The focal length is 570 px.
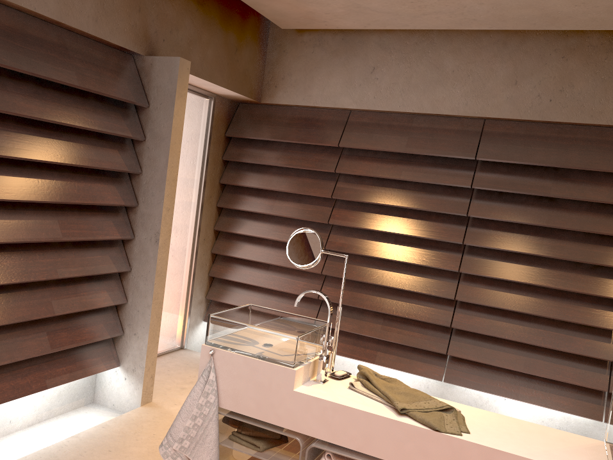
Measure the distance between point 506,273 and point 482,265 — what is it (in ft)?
0.52

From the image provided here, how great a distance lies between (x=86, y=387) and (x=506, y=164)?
9.78ft

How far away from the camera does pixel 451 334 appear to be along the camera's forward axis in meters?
3.88

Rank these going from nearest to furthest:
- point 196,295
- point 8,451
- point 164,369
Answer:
1. point 8,451
2. point 164,369
3. point 196,295

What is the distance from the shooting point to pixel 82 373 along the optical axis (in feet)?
10.1

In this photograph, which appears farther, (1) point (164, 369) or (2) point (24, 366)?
(1) point (164, 369)

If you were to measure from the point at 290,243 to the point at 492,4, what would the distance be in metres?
1.79

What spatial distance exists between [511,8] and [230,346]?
93.4 inches

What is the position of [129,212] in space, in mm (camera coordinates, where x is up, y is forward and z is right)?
(103, 3317, -1032)

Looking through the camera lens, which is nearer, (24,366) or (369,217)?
(24,366)

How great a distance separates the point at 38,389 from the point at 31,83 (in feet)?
4.86

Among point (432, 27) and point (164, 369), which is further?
point (164, 369)

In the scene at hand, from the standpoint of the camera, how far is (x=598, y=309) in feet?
11.5

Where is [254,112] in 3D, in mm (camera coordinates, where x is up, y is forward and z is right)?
(944, 4565, -416)

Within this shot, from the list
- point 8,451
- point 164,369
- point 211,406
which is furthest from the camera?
point 164,369

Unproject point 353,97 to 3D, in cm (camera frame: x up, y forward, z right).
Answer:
(98, 417, 34)

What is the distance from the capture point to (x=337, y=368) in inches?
171

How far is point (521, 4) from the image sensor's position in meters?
3.05

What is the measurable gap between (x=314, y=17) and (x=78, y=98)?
167 cm

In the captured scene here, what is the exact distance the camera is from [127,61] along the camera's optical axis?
3223 mm

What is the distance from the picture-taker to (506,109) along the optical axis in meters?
3.73

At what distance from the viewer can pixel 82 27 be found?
9.31 feet

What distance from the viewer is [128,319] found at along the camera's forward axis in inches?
131
